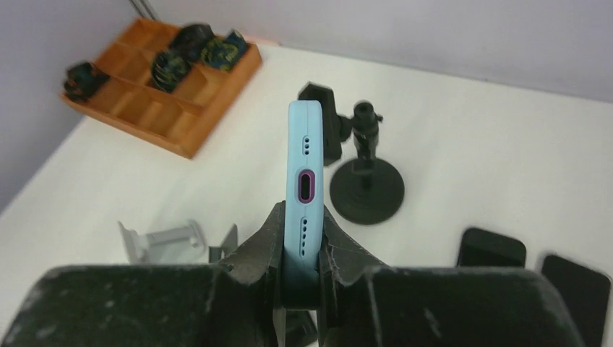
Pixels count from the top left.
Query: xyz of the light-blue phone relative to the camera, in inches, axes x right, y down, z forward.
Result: (0.0, -0.1, 4.1)
